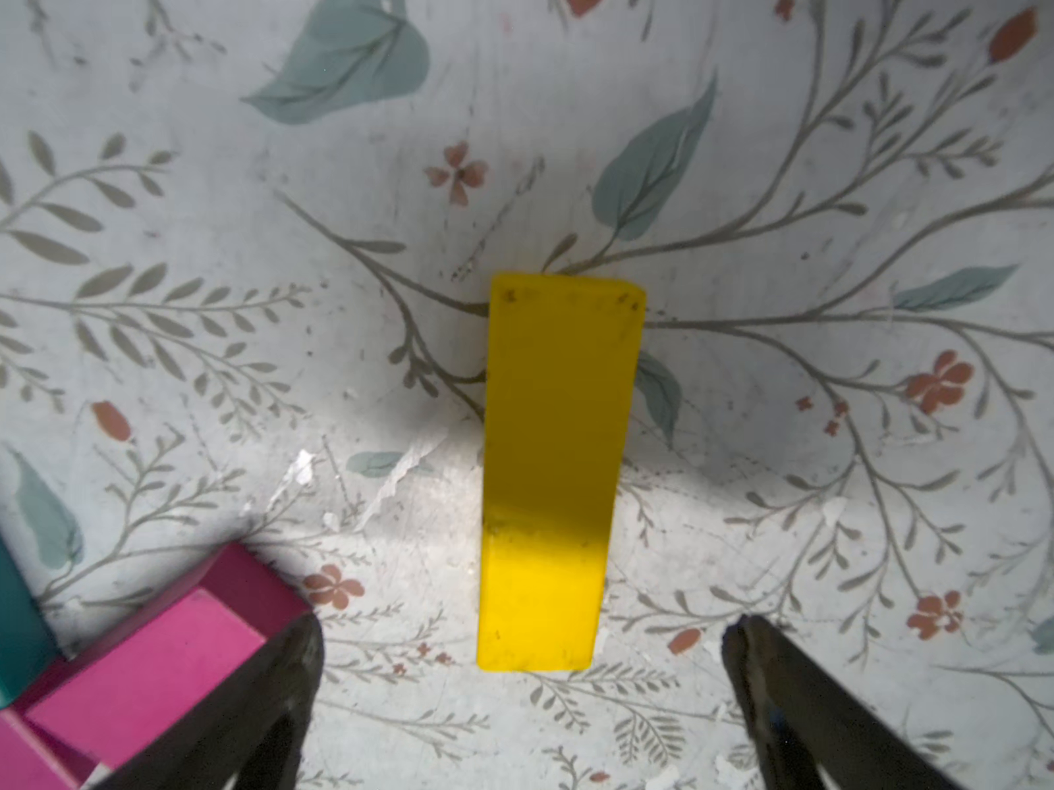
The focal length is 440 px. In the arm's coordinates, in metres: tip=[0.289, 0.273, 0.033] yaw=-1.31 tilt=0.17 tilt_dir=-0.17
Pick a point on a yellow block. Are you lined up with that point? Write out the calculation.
Yellow block: pixel (564, 324)
Spot straight below the gripper: (535, 602)
Error right in the picture ~ 0.005 m
Error up in the picture ~ 0.062 m
Picture right, in the arm's axes = (cos(yaw), sin(yaw)) = (cos(-1.31), sin(-1.31)) = (0.258, -0.966)
Picture up, in the arm's axes = (-sin(yaw), cos(yaw)) = (0.966, 0.258)
Move = error right * picture right + error up * picture up = 0.005 * (0.258, -0.966) + 0.062 * (0.966, 0.258) = (0.061, 0.011) m
Target = tip + move = (0.289, 0.273) + (0.061, 0.011) = (0.350, 0.284) m
Length of the move = sqrt(0.061**2 + 0.011**2) = 0.062 m
Lined up (within 0.02 m)? 0.062 >= 0.02, so no
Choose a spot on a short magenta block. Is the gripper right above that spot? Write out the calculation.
Short magenta block: pixel (156, 665)
Spot straight below the gripper: (535, 602)
Error right in the picture ~ -0.089 m
Error up in the picture ~ -0.012 m
Picture right, in the arm's axes = (cos(yaw), sin(yaw)) = (cos(-1.31), sin(-1.31)) = (0.258, -0.966)
Picture up, in the arm's axes = (-sin(yaw), cos(yaw)) = (0.966, 0.258)
Move = error right * picture right + error up * picture up = -0.089 * (0.258, -0.966) + (-0.012) * (0.966, 0.258) = (-0.035, 0.083) m
Target = tip + move = (0.289, 0.273) + (-0.035, 0.083) = (0.254, 0.356) m
Length of the move = sqrt((-0.035)**2 + 0.083**2) = 0.090 m
Lined up (within 0.02 m)? 0.090 >= 0.02, so no
